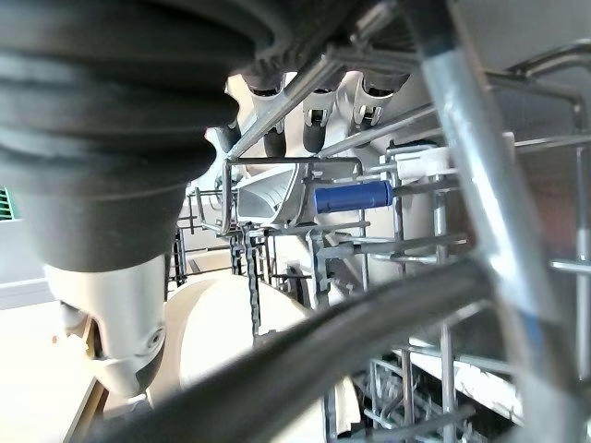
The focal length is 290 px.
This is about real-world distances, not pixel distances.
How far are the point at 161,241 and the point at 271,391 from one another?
5.5 centimetres

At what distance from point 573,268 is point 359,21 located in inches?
5.69

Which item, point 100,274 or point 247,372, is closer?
point 247,372

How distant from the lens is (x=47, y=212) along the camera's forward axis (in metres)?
0.06

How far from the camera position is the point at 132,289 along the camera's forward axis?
0.08 metres

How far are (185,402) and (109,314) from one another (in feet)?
0.20

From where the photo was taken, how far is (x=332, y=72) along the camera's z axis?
72 mm

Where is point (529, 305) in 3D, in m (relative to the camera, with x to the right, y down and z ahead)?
(0.040, 0.011, 0.046)

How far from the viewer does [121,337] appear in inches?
3.50

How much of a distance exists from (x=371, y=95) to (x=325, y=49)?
80 millimetres

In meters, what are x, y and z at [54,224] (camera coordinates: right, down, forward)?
(-0.049, -0.002, 0.064)

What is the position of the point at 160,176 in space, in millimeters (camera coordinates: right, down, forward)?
(-25, -12, 61)

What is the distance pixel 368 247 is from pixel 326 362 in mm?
108

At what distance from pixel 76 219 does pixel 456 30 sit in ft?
0.26

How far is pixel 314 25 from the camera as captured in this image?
0.06 meters

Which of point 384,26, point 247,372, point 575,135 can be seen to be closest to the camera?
point 247,372

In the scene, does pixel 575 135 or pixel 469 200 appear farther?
pixel 575 135

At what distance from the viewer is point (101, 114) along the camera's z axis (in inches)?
1.96

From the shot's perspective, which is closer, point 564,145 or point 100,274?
point 100,274

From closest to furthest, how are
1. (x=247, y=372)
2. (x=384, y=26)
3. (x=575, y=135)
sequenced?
(x=247, y=372) → (x=384, y=26) → (x=575, y=135)

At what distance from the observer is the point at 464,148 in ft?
0.16

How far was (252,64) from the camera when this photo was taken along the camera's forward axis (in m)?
0.07

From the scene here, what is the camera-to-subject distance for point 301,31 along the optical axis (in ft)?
0.20
